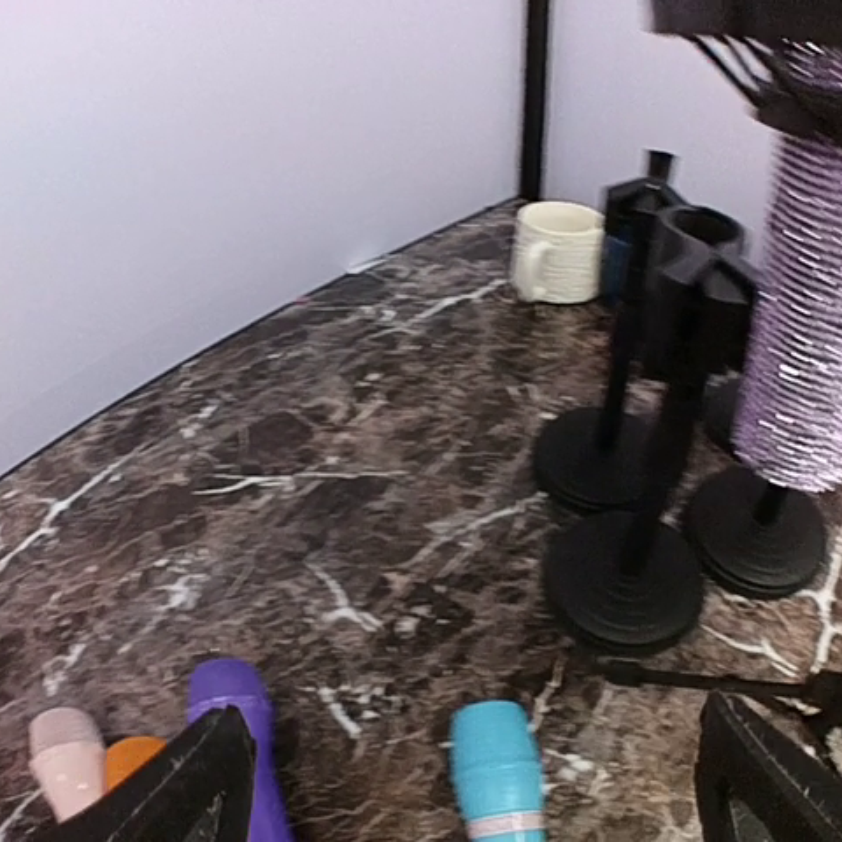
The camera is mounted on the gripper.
Question: If one person said the purple toy microphone at (x=223, y=683) is left of the teal toy microphone at (x=497, y=762) and another said the teal toy microphone at (x=497, y=762) is left of the purple toy microphone at (x=223, y=683), which claim would be right, the second claim or the first claim?
Answer: the first claim

Question: Should someone behind the camera, looking the same way, grab the purple toy microphone at (x=223, y=683) with their right or left hand if they want to reach across their body?
Answer: right

